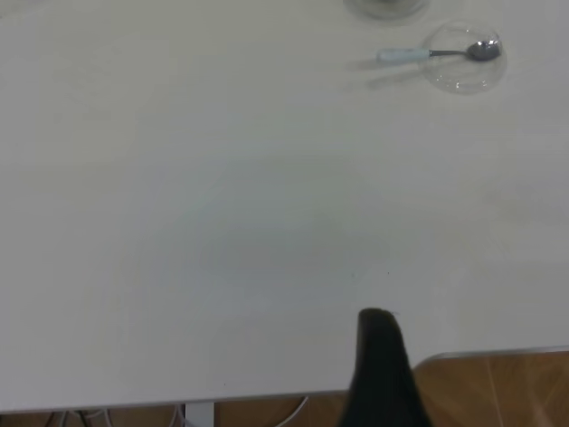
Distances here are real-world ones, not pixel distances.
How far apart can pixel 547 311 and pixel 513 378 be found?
86.1 cm

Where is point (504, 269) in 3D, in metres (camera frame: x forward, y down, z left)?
(0.483, 0.049, -0.191)

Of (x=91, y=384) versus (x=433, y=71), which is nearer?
(x=91, y=384)

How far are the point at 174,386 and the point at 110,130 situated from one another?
26.4cm

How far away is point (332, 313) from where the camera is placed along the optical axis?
18.58 inches

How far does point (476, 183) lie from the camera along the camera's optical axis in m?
0.520

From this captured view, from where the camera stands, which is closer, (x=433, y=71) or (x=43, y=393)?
(x=43, y=393)

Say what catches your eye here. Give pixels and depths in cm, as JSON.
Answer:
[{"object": "spoon", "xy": [421, 54], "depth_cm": 58.8}]

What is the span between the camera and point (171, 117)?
56.7 cm

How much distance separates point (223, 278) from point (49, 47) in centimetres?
33.5

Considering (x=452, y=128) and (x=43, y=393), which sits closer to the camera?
(x=43, y=393)

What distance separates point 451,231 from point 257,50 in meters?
0.282

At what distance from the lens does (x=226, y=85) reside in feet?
1.909

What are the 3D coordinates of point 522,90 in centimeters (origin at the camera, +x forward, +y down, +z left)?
(56.4, -12.4, -24.0)

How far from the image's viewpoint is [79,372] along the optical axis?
0.461 meters

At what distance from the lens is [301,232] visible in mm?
506

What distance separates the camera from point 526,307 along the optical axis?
1.534 feet

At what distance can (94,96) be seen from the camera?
22.92 inches
